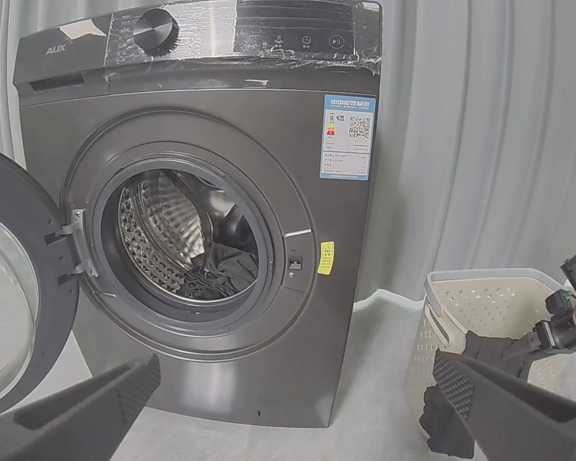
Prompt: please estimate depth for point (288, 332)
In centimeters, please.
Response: 50.1 cm

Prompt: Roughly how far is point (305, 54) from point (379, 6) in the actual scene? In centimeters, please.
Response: 12.2 cm

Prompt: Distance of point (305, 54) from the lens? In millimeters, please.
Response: 319 mm

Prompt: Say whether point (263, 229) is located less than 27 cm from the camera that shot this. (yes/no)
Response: no

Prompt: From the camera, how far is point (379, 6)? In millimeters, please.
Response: 303 mm

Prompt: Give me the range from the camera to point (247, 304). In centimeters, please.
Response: 49.0 cm

